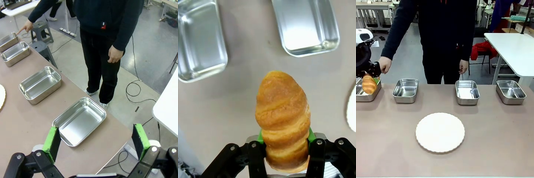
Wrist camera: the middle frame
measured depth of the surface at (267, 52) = 0.302 meters.
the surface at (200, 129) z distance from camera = 0.345 meters.
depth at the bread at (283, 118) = 0.097 meters.
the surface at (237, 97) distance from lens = 0.327 meters.
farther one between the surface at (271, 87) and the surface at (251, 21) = The surface at (251, 21).
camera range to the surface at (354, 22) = 0.286 meters.
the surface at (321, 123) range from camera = 0.357 meters.
